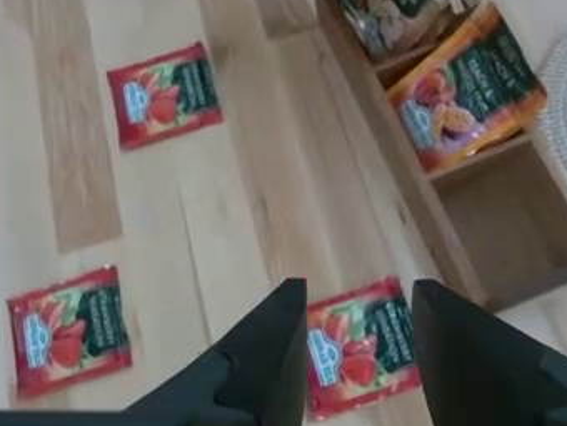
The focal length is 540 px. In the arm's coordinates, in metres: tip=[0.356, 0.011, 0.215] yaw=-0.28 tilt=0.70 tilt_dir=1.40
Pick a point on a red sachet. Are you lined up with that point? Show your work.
Red sachet: at (361, 333)
Where the gripper would land, going straight down: (360, 360)
Offset right in the image ~ 0.001 m
Offset up in the image ~ 0.016 m
Image right, in the arm's axes = (cos(yaw), sin(yaw)) = (cos(-0.28), sin(-0.28)) = (0.961, -0.276)
Image up, in the arm's axes = (-sin(yaw), cos(yaw)) = (0.276, 0.961)
Move = offset right * image right + offset up * image up = 0.001 * (0.961, -0.276) + 0.016 * (0.276, 0.961) = (0.005, 0.015) m
New position = tip + move = (0.356, 0.011) + (0.005, 0.015) = (0.361, 0.026) m
Length of the move = sqrt(0.005**2 + 0.015**2) = 0.016 m
Lined up (within 0.02 m)? 0.016 < 0.02, so yes
